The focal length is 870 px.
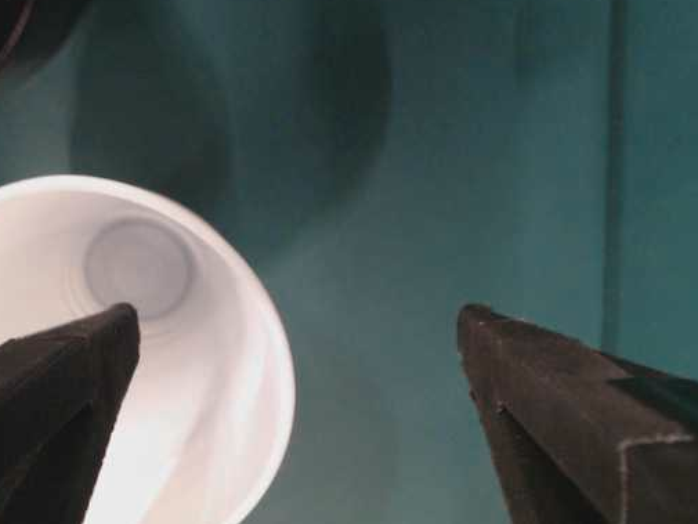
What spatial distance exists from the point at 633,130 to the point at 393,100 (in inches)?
2.53

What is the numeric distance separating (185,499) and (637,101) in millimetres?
151

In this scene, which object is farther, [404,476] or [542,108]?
[404,476]

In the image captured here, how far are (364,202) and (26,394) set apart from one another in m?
0.155

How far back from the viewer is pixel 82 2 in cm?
20.4

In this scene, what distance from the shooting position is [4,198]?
15.4 centimetres

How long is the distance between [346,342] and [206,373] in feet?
0.131

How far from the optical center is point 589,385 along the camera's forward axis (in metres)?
0.082

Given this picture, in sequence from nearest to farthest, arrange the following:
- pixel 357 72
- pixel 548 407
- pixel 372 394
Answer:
pixel 548 407 → pixel 357 72 → pixel 372 394

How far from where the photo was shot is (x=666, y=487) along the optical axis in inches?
2.37

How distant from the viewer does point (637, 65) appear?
225 mm

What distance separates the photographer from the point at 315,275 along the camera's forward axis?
234 mm

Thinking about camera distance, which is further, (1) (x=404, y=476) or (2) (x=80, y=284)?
(1) (x=404, y=476)

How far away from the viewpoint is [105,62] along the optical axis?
21.4cm

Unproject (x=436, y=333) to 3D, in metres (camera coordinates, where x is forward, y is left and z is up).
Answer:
(0.242, -0.024, -0.020)

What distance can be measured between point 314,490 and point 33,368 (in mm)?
179

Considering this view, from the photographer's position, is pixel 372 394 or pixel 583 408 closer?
pixel 583 408

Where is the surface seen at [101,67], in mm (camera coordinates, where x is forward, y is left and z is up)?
(214, 61, 48)

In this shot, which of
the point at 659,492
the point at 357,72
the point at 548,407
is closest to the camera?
the point at 659,492

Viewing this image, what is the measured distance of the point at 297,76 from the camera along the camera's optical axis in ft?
0.719

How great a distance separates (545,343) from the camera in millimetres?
98

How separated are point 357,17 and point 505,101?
0.043 metres

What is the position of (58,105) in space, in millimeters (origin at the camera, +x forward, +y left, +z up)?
(216, 72, 39)
